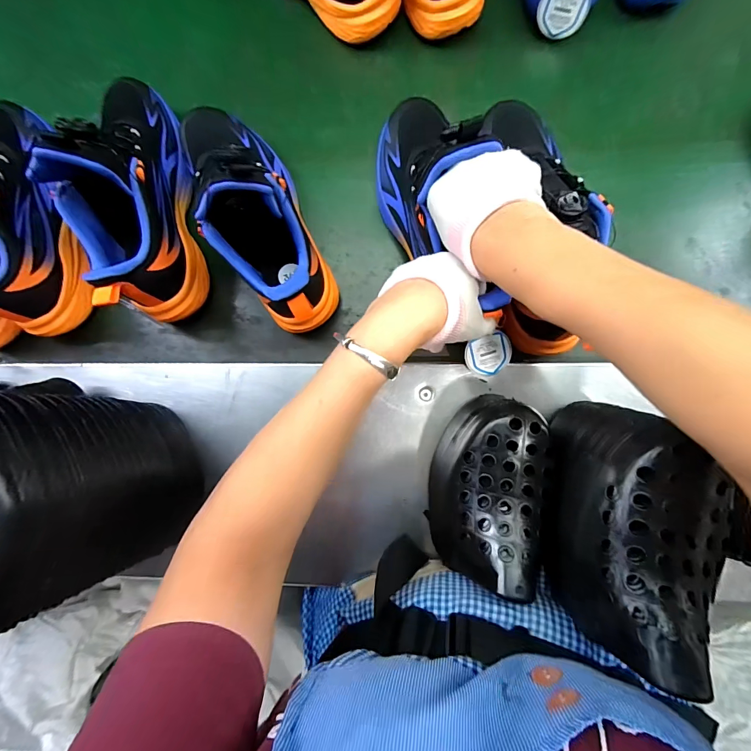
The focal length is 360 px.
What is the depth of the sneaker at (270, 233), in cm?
35.8
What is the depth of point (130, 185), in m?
0.317
